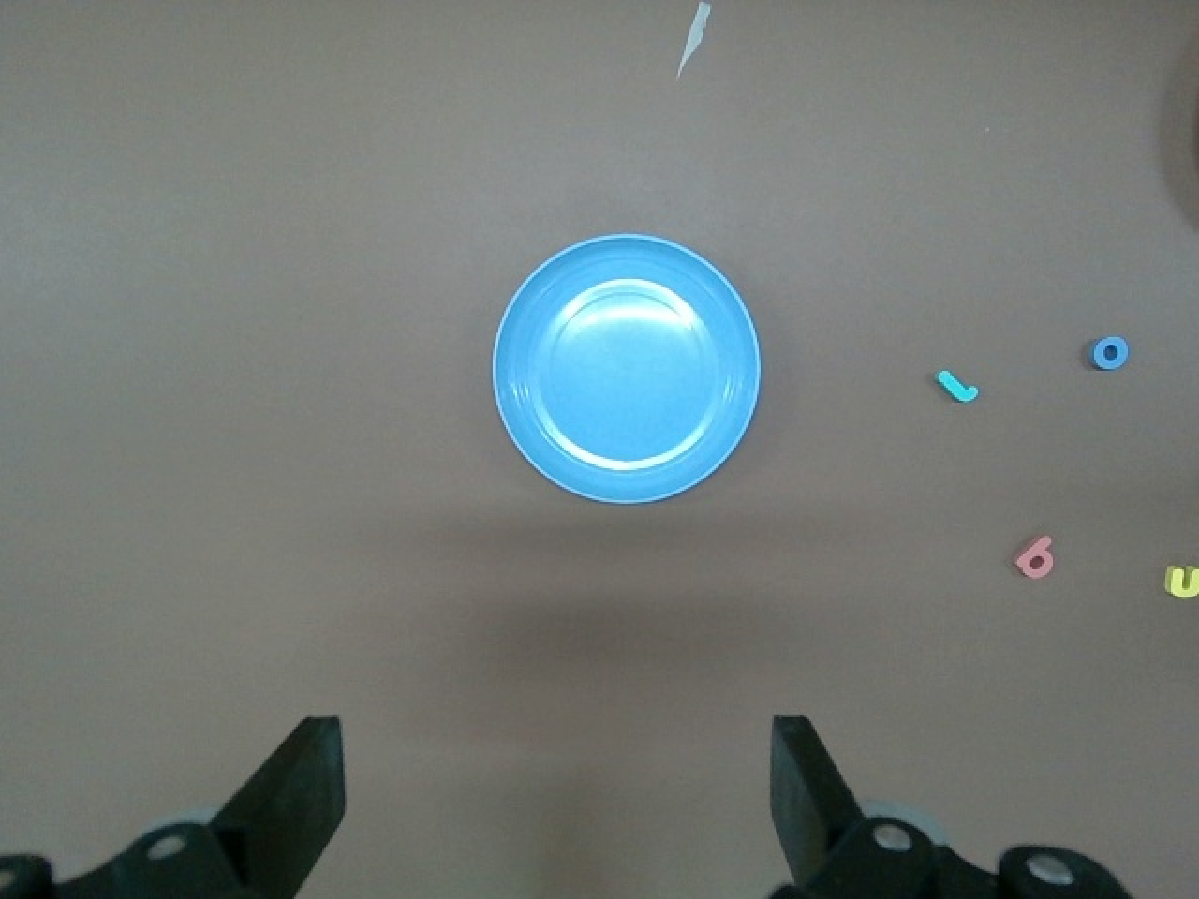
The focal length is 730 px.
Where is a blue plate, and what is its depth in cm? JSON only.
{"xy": [626, 369], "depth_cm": 55.3}
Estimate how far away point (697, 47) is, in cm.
52.5
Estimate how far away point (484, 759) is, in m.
0.605
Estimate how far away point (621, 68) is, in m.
0.529
